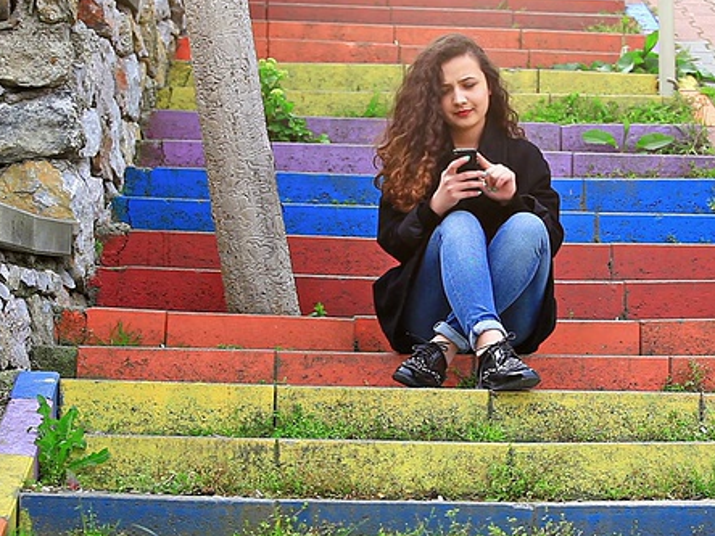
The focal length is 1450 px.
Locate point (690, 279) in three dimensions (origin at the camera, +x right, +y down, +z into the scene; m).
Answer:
(1.35, 0.05, 5.82)

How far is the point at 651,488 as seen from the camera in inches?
155

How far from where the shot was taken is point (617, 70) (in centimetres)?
800

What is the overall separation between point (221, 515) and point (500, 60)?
5.03 m

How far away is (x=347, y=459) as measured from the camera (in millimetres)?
3982

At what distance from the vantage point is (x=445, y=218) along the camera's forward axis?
4551 millimetres

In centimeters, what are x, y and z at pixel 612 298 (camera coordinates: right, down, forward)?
(98, 12, 554)

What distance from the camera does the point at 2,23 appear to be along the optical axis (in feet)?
16.2

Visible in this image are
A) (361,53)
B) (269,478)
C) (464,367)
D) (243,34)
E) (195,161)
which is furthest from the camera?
(361,53)

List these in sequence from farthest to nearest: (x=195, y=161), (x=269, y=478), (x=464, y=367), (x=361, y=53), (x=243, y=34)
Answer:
(x=361, y=53) > (x=195, y=161) > (x=243, y=34) > (x=464, y=367) > (x=269, y=478)

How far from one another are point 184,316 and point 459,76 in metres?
1.31

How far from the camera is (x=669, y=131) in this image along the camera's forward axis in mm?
6997

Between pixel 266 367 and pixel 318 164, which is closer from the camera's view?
pixel 266 367

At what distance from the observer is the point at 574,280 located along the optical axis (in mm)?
5685

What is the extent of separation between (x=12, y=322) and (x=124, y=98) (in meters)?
1.84

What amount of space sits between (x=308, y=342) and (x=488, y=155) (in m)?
0.95

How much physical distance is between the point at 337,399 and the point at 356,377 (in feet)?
1.24

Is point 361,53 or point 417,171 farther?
point 361,53

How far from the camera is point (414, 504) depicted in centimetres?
376

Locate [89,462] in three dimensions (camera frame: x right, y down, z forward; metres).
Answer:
(-0.72, 0.52, 3.93)

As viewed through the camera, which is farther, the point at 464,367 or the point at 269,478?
the point at 464,367

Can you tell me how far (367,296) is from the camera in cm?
564

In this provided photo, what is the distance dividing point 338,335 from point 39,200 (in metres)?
1.14
